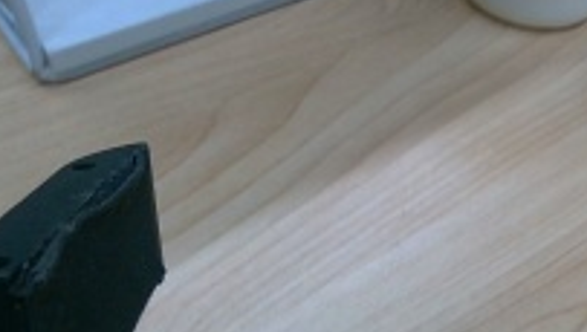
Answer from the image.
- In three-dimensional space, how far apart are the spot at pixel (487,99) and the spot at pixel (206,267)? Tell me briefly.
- Just about 124 mm.
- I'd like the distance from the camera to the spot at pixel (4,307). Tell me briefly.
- It's 70 mm away.
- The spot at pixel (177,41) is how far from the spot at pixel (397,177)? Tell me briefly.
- Roughly 107 mm.
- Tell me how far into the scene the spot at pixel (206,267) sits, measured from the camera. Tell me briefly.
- 184 mm from the camera.
